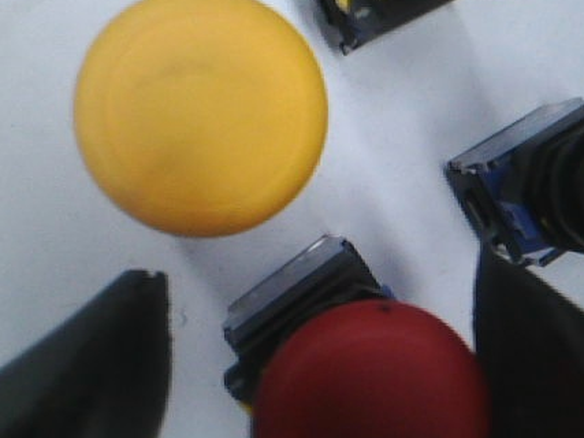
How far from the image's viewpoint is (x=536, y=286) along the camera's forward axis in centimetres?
10.6

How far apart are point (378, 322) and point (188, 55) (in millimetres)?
50

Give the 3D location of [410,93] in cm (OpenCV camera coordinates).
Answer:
(3.3, -3.4, 18.0)

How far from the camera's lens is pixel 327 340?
0.107m

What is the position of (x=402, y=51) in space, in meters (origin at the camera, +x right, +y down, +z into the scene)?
(0.030, -0.046, 0.179)

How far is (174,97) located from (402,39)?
99mm

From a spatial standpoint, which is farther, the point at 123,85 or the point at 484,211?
the point at 484,211

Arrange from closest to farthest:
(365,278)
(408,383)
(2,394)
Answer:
(2,394) → (408,383) → (365,278)

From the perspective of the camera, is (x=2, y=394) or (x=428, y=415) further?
(x=428, y=415)

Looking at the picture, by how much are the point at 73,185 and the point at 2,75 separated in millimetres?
31

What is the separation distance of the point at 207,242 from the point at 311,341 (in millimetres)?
74

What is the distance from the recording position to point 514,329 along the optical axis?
106 mm

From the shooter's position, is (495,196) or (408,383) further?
(495,196)

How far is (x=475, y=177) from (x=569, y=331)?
81 millimetres

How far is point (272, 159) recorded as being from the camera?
0.329 ft

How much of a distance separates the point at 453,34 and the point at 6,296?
134 mm

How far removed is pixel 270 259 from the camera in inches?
7.04

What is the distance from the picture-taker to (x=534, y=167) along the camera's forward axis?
151mm

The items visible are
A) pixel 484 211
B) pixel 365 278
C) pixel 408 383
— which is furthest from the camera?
pixel 484 211

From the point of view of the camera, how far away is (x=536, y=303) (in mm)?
102

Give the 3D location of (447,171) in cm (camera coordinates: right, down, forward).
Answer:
(4.3, -1.3, 18.3)

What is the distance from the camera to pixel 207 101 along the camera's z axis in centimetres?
9.8

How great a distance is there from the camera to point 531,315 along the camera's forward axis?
102 mm
